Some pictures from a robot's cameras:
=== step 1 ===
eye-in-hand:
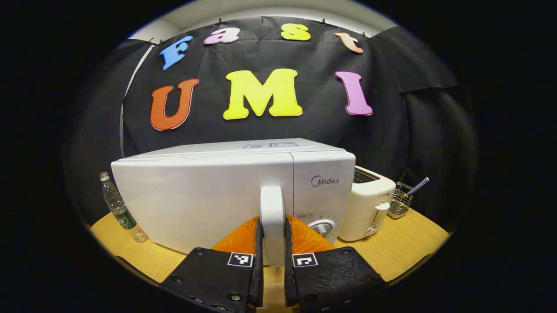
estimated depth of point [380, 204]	195 mm
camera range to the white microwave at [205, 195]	142 mm
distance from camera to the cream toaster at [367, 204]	197 mm
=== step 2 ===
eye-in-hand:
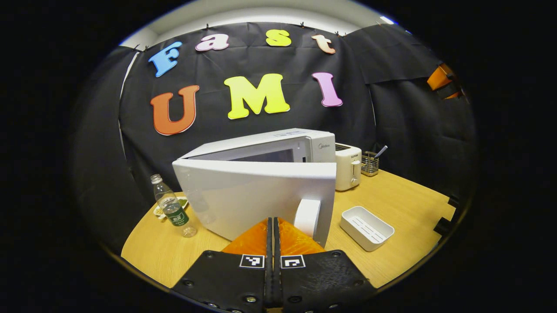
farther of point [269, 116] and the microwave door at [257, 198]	point [269, 116]
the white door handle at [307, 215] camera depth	127 mm
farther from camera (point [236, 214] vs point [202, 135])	point [202, 135]
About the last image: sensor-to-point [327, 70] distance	741 mm
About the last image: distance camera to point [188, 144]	650 mm
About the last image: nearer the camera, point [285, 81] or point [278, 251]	point [278, 251]
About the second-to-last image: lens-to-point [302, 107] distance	605 mm
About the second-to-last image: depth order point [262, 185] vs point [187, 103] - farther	point [187, 103]
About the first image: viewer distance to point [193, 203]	144 mm
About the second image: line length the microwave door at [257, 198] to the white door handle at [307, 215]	71 mm
